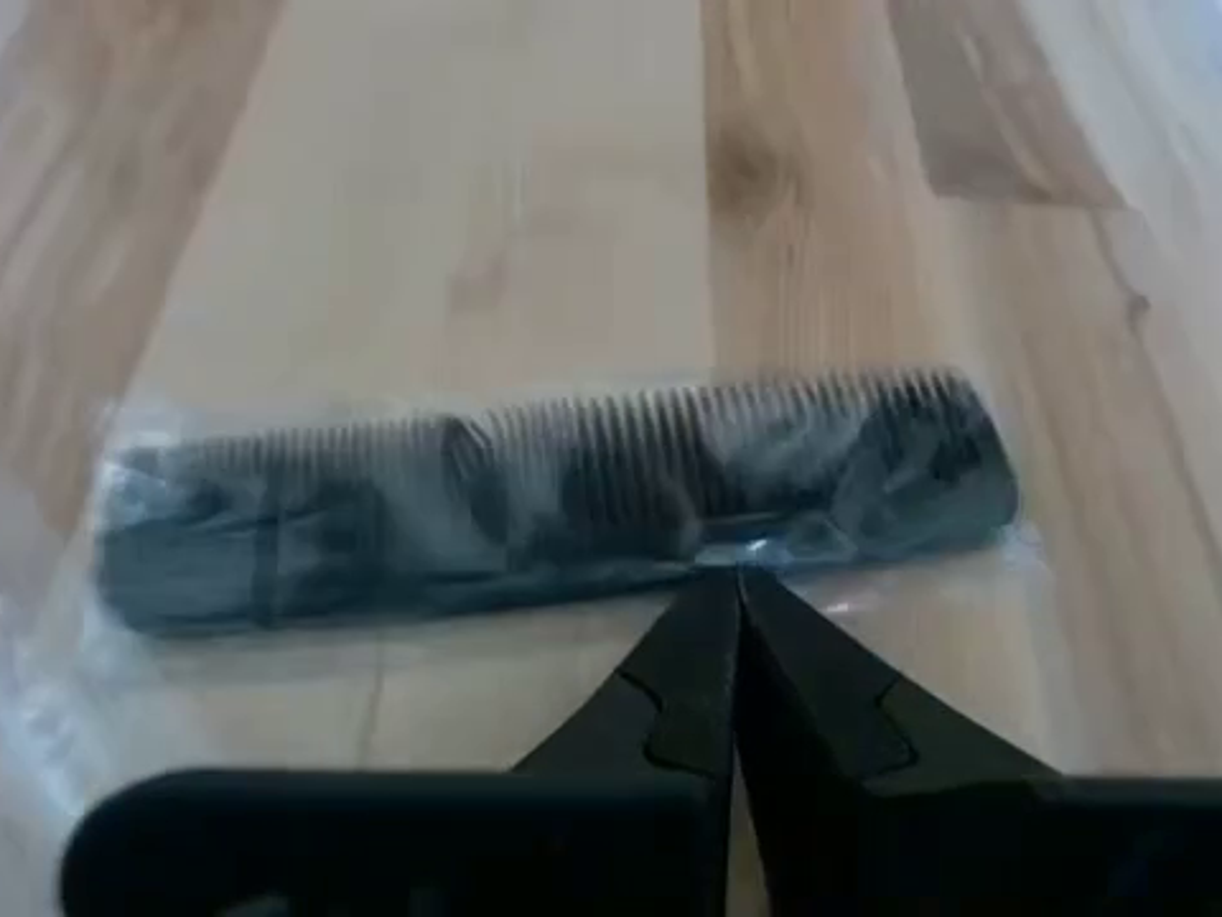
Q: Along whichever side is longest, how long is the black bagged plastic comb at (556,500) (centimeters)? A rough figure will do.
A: roughly 13 cm
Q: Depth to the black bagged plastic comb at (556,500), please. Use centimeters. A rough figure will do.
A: roughly 11 cm
